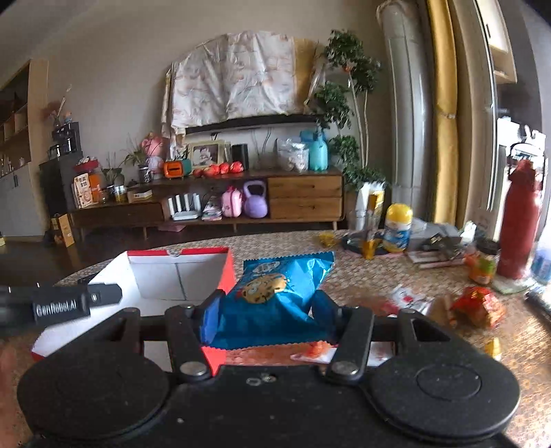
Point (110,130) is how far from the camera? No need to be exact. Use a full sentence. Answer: In this image, the depth of point (110,130) is roughly 75 in.
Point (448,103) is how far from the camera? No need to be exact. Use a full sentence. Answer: In this image, the depth of point (448,103) is roughly 44 in.
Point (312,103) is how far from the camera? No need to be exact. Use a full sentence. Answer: In this image, the depth of point (312,103) is roughly 62 in.
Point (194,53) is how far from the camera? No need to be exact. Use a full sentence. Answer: In this image, the depth of point (194,53) is roughly 62 in.
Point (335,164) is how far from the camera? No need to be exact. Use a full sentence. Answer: In this image, the depth of point (335,164) is roughly 68 in.
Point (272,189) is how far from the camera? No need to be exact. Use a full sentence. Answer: In this image, the depth of point (272,189) is roughly 66 in.
